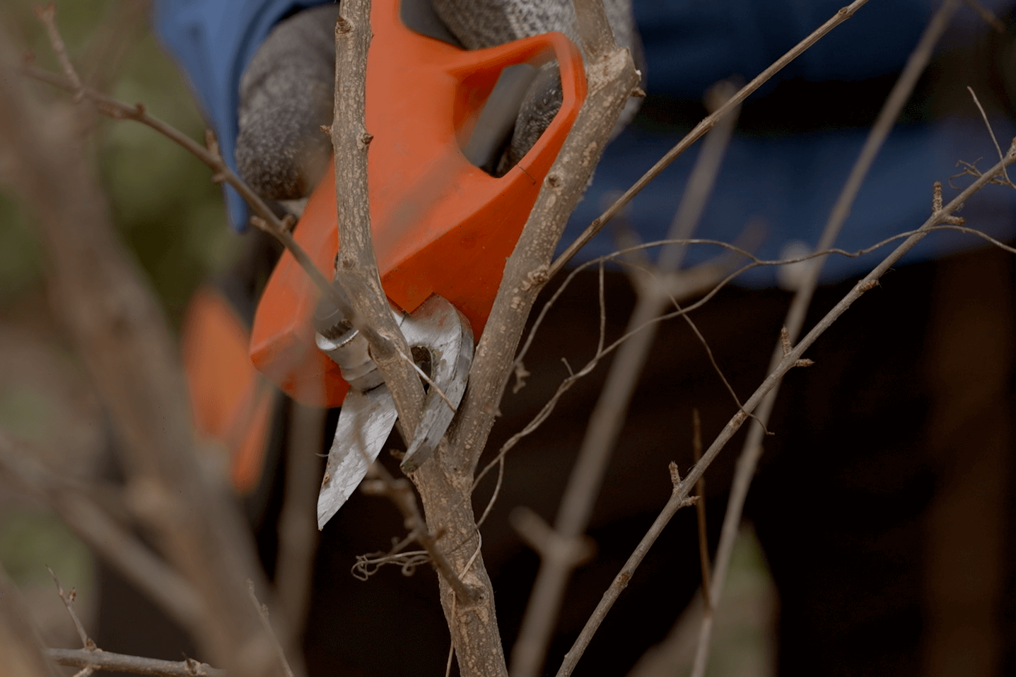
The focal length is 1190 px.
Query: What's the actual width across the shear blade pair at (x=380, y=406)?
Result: 51 millimetres.
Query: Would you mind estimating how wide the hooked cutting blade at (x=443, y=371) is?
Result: 22 millimetres.
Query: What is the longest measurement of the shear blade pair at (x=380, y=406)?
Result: 86 millimetres.
